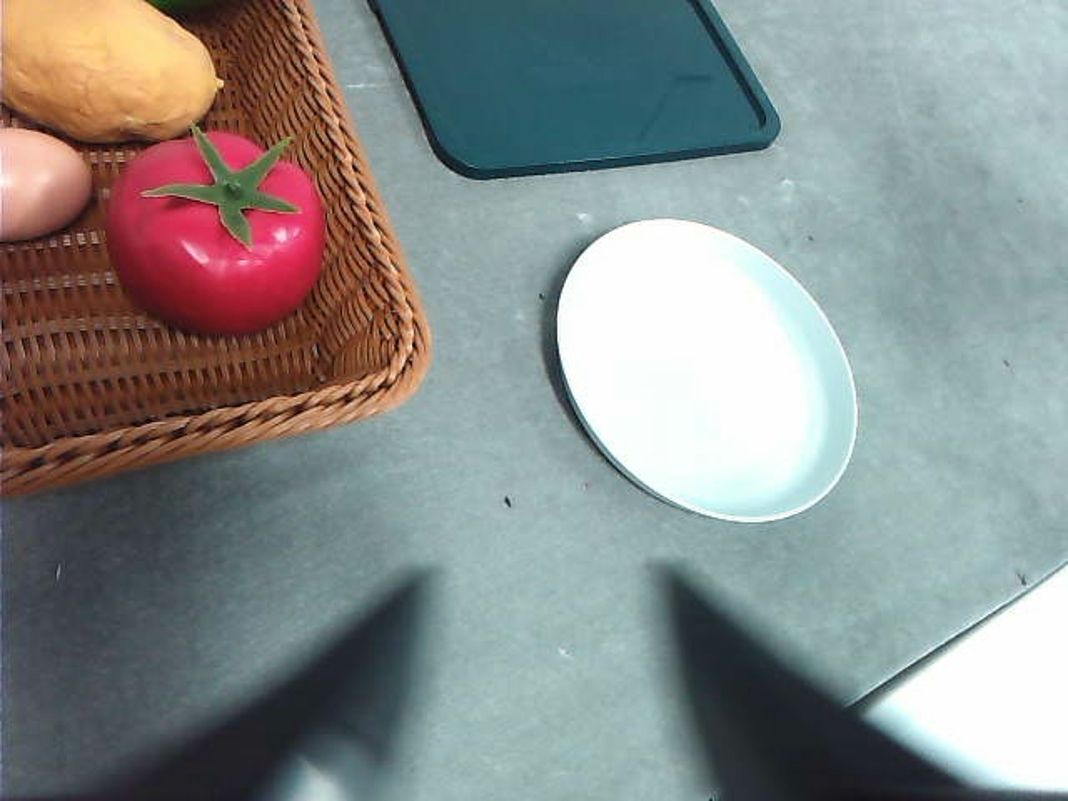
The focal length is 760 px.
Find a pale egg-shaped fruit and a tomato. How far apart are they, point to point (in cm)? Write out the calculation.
Pale egg-shaped fruit: pixel (45, 182), depth ≈ 30.2 cm
Tomato: pixel (217, 229), depth ≈ 28.1 cm
Difference in the image plane ≈ 8.1 cm
Depth difference = 30.2 − 28.1 = 2.1 cm
Distance = √(difference in the image plane² + depth difference²) = √(8.1² + 2.1²) = 8.4 cm
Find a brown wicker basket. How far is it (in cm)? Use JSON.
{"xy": [109, 391], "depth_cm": 31.0}
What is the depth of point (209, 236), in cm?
27.9
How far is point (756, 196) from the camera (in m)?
0.52
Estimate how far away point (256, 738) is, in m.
0.08
